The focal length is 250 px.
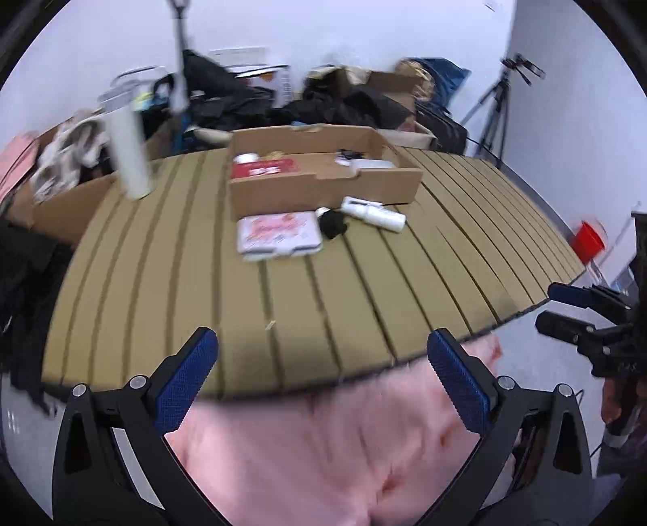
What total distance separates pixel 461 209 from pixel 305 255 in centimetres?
35.1

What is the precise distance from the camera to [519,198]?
572 mm

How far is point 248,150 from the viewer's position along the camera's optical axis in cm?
47.0

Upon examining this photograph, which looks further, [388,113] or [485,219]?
[388,113]

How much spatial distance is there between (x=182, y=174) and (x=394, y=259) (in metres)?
0.437

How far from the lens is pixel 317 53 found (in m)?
0.789

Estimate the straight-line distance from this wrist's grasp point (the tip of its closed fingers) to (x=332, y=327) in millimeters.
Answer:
136

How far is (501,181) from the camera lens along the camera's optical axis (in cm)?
62.1

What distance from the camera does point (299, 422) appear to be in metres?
0.194

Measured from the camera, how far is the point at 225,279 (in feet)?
0.937

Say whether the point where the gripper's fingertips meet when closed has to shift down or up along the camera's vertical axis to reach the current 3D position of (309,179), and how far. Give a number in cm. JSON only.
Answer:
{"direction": "up", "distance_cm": 14.5}

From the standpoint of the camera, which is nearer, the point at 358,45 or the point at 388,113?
the point at 388,113

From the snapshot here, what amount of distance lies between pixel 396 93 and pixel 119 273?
0.913m

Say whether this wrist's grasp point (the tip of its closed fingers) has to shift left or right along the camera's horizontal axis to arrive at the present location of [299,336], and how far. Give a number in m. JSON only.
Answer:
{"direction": "left", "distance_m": 0.022}

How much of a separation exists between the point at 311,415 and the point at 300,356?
62 mm

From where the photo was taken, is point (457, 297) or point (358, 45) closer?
point (457, 297)

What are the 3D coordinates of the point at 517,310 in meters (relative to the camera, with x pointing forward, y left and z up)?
(0.294, -0.307, -0.082)

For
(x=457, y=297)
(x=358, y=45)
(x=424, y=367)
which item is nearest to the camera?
(x=424, y=367)

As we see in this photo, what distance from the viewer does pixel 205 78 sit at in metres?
0.597

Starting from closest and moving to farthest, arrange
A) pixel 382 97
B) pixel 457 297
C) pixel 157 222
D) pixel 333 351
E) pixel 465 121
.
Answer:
pixel 333 351, pixel 457 297, pixel 157 222, pixel 382 97, pixel 465 121

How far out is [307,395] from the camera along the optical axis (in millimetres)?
216

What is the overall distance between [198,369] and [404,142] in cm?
77.9

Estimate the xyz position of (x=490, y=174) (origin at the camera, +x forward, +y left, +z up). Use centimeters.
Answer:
(64.1, -54.9, 27.3)

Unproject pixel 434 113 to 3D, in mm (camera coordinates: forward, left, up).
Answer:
(728, -413, 525)

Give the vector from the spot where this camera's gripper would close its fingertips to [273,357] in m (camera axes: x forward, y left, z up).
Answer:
(0.101, 0.048, -0.063)

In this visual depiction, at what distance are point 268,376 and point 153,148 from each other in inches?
29.31

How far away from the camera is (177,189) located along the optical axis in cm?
40.3
